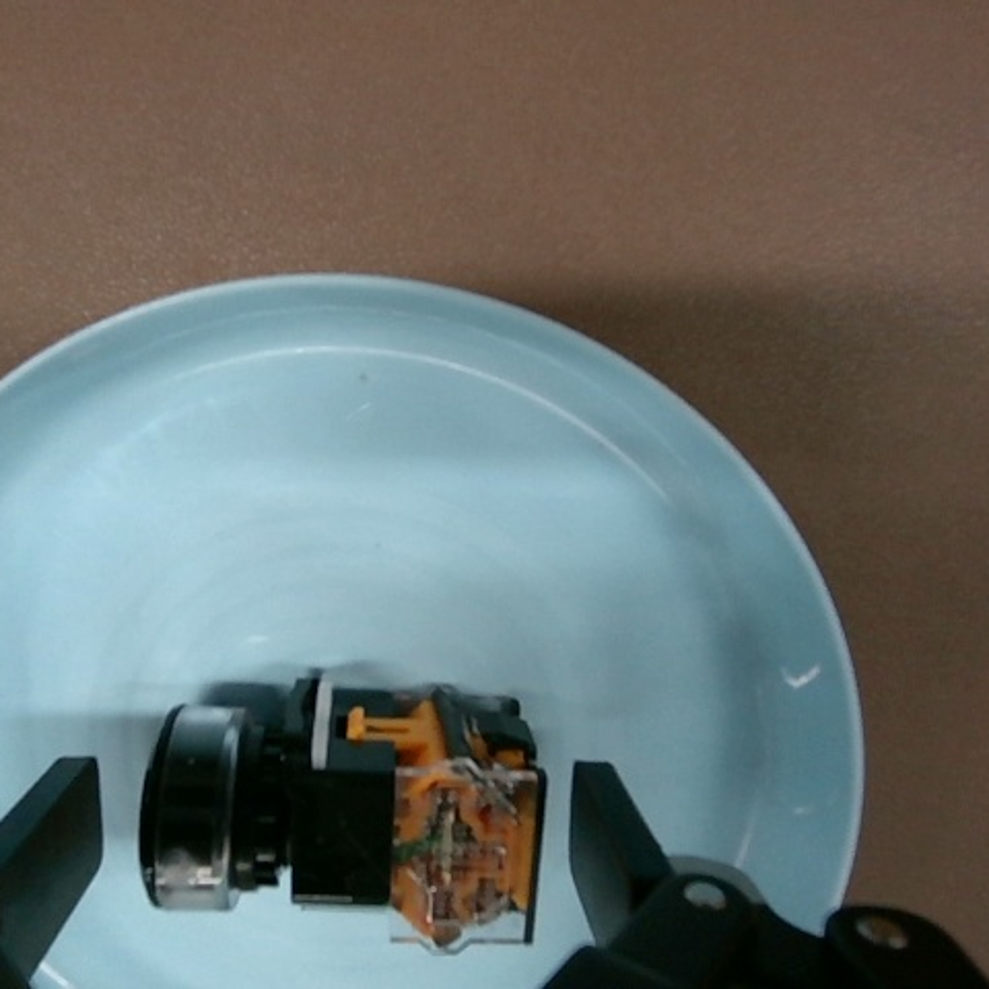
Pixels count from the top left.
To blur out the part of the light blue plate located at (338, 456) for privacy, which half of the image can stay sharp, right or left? Right.
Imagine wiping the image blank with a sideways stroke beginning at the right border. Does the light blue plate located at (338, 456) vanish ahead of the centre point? No.
